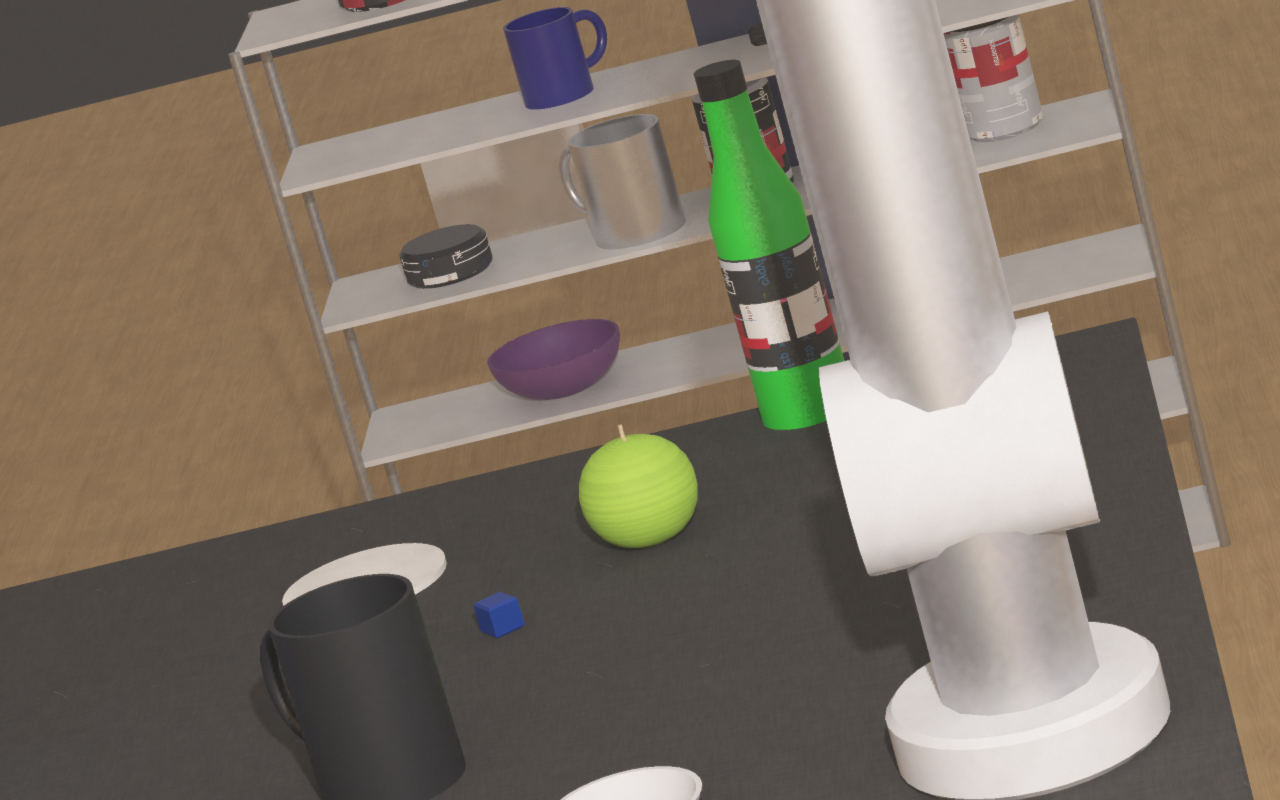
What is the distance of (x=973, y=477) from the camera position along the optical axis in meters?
2.129

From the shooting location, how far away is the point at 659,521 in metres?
2.616

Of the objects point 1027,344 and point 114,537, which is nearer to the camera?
point 1027,344

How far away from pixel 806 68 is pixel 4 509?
3.350 meters

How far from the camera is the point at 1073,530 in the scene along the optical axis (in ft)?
8.167

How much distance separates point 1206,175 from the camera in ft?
17.419

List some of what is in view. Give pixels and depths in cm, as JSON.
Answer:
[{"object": "mug", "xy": [363, 690], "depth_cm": 234.2}, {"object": "bottle", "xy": [766, 258], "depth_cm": 274.2}]

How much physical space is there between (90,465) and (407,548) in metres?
2.700

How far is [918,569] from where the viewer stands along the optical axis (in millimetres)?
2178

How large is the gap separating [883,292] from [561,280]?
3500mm

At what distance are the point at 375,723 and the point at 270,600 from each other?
0.400 meters

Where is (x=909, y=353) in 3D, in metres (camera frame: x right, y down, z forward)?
(0.129, -0.022, 2.125)

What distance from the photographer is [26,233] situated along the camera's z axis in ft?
21.593

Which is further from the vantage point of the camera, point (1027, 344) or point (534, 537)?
point (534, 537)

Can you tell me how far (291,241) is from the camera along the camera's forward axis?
4118 millimetres

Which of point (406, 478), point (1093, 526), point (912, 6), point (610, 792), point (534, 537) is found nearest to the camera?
point (912, 6)

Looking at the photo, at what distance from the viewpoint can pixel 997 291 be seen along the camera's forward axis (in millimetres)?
2136

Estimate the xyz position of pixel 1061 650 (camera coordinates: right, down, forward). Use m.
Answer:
(0.208, 0.123, 2.180)
